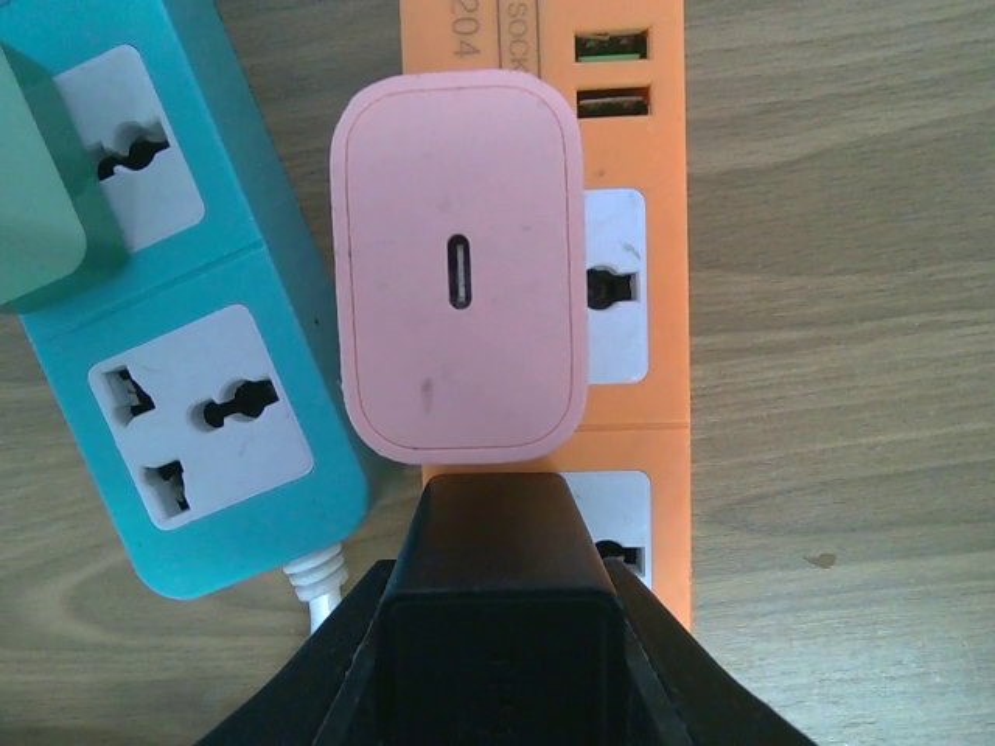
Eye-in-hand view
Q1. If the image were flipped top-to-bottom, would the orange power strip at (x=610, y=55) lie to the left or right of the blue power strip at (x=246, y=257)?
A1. right

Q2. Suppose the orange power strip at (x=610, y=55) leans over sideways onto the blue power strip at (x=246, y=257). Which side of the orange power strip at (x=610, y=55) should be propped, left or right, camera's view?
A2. left

